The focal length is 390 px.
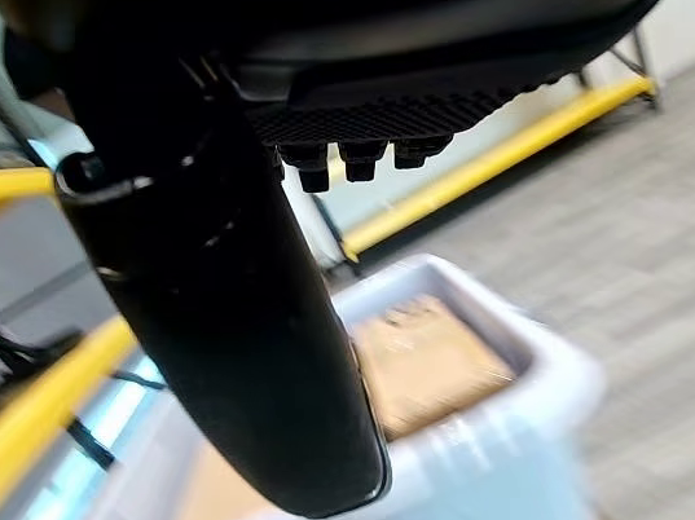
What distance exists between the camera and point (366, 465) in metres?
0.090

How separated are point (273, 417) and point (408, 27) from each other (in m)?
0.066

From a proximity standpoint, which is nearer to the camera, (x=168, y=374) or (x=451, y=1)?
(x=451, y=1)

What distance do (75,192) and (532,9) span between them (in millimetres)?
61

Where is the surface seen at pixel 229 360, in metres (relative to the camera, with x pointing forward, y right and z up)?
(0.065, -0.020, -0.017)

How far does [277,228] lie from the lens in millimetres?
62

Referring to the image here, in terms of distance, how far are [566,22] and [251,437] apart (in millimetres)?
82

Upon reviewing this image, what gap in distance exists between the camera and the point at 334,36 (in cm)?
4.9

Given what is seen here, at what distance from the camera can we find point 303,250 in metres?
0.070

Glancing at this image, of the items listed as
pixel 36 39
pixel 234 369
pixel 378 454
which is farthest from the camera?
pixel 378 454

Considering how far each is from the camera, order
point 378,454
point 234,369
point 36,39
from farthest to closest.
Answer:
1. point 378,454
2. point 234,369
3. point 36,39

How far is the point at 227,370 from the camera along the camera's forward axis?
0.066 meters

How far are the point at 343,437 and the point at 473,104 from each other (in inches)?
2.65

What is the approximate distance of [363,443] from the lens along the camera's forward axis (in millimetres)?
86

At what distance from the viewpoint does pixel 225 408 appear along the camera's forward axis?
71 mm

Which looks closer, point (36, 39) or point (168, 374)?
point (36, 39)

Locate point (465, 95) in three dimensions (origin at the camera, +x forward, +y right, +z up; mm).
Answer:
(61, 17, 24)

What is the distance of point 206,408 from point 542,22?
0.256ft

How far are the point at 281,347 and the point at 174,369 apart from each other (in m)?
0.020

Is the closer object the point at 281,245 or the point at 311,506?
the point at 281,245

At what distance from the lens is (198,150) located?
0.051m

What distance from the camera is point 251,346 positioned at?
6.5cm

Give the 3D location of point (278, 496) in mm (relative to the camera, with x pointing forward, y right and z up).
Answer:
(88, -16, -55)
